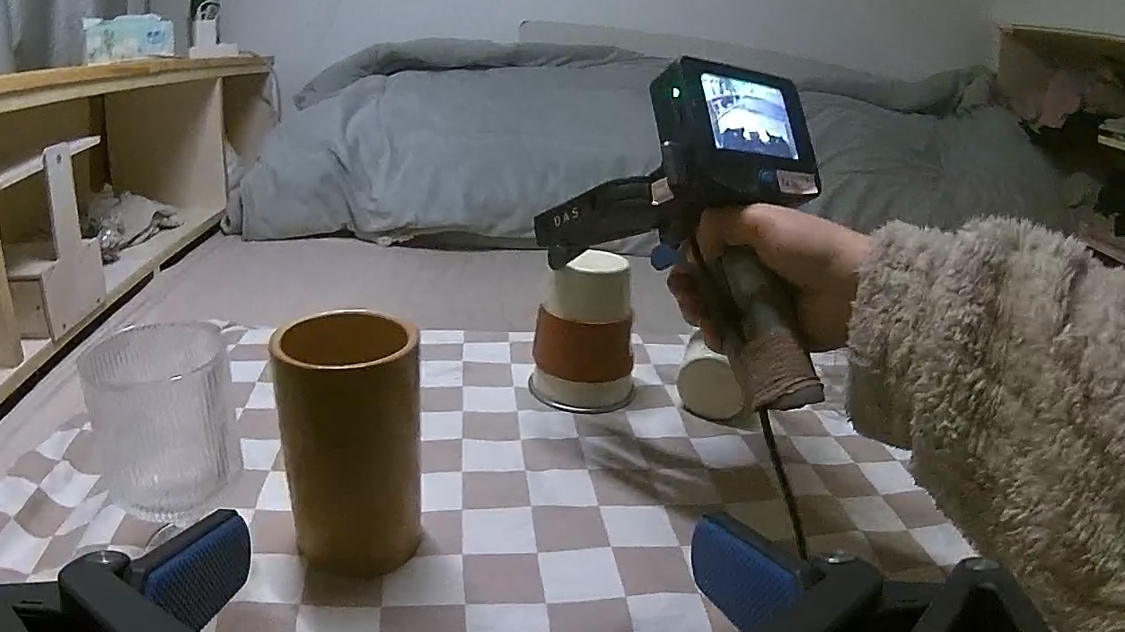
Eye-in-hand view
Q1. Direction in the image for moving the brown-and-white checkered cloth located at (549, 574) to the tall bamboo tumbler located at (345, 371)? Answer up or down.
A1. Up

Q2. The tall bamboo tumbler located at (345, 371) is the target. Which way does the brown-and-white checkered cloth located at (549, 574) have to move in the image to reach it, right or left?
A2. Left

Q3. Would the tall bamboo tumbler located at (345, 371) be narrow enough to fit between fingers spread 1 inch apart? (yes/no)
A3. No

